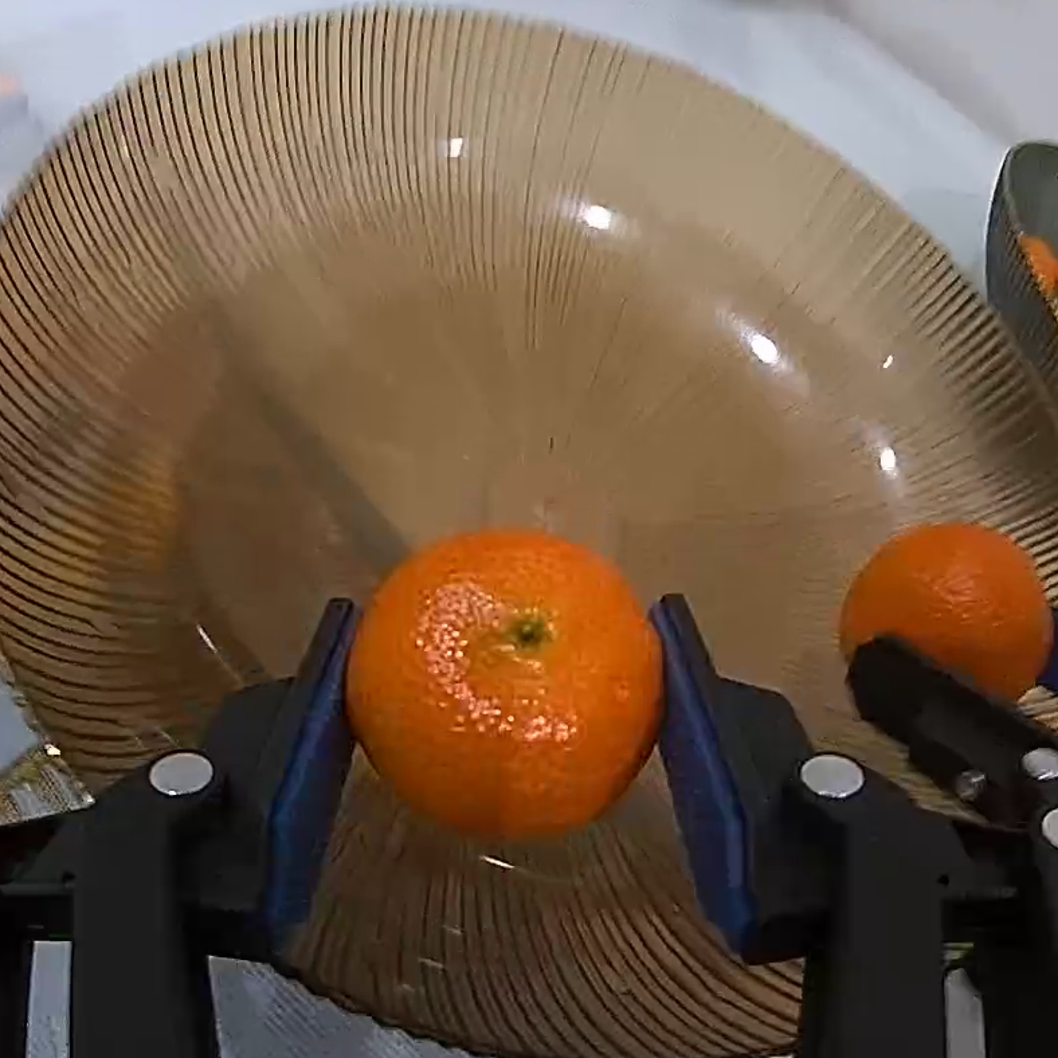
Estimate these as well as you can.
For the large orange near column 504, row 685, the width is 4.0cm.
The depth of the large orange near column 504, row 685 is 9.3cm.
